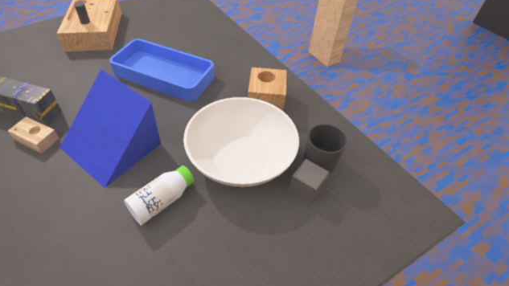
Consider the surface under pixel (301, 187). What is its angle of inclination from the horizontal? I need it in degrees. 90
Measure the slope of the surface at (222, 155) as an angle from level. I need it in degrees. 0
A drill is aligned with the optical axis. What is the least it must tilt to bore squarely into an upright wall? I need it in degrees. 49
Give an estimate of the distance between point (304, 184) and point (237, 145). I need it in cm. 13.9
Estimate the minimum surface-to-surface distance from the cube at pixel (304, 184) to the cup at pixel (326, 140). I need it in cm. 0.8
